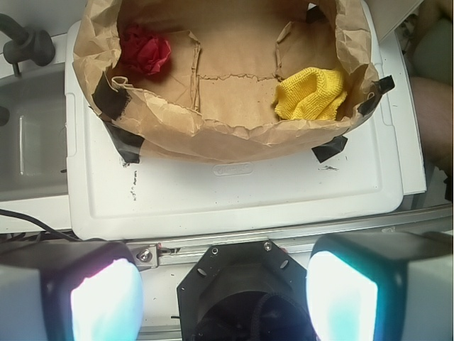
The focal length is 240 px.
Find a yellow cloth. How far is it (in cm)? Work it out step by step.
Location: (313, 94)
Endpoints: (275, 93), (346, 93)
Size in the image = 346 - 275 = 71 px
Physical size: about 7.1 cm
Distance = focal length * physical size / size in the image = 240 * 7.1 / 71 = 24.0 cm
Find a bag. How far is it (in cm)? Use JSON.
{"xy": [159, 113], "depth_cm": 16.1}
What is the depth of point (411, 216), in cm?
27.5
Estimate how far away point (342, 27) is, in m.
0.186
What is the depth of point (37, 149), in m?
0.346
